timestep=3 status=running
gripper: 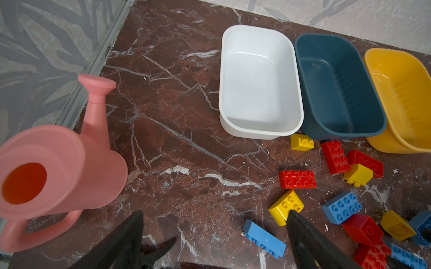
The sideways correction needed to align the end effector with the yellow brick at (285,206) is 5.2 inches to the right.
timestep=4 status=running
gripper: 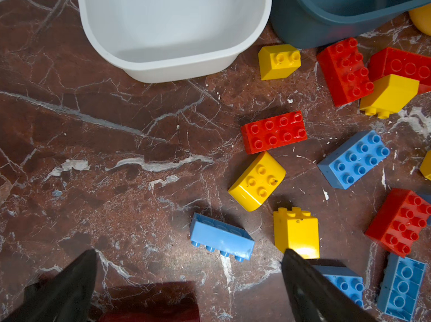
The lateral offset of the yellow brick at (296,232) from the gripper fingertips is 4.4 inches to the right.
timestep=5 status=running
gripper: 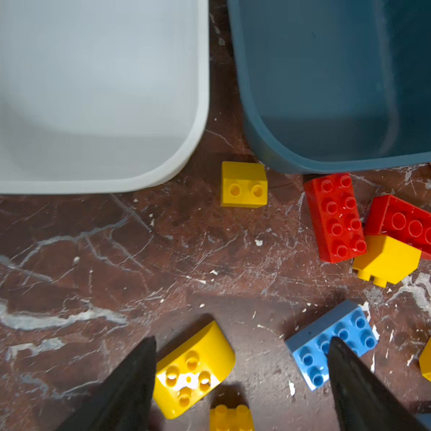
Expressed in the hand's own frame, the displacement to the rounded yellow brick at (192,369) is 1.3 inches to the left, 3.0 inches down and 1.7 inches forward.
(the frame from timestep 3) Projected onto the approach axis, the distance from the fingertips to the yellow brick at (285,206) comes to 5.1 inches.
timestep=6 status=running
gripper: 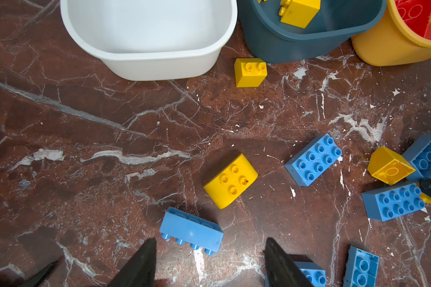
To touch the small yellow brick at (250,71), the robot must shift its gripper 2.0 inches to the right, 2.8 inches up and 6.5 inches forward.
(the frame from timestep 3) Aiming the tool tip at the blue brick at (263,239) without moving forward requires 3.2 inches to the right and 6.5 inches down.
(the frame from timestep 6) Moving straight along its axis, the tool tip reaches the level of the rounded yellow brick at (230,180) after 4.1 inches.
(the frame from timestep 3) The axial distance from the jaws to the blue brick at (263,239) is 3.3 inches.
